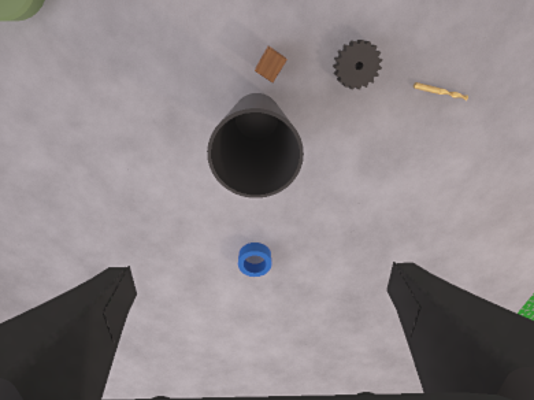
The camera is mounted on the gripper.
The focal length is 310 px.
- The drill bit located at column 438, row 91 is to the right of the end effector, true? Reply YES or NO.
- YES
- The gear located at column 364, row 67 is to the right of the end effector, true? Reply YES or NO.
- YES
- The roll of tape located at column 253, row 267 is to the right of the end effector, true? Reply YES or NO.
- NO
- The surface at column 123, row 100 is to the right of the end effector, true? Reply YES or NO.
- NO
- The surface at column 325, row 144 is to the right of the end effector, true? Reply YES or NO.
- YES
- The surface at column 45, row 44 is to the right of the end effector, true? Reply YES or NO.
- NO
